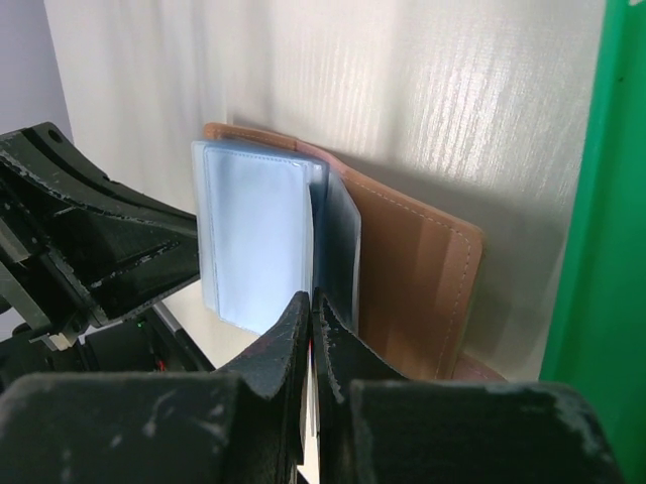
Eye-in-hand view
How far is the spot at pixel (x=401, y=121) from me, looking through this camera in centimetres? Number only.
12.8
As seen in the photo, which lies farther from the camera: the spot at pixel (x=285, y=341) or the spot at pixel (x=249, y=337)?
spot at pixel (x=249, y=337)
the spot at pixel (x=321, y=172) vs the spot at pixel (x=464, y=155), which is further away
spot at pixel (x=321, y=172)
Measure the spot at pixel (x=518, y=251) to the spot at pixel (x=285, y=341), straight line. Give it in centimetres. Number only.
6.8
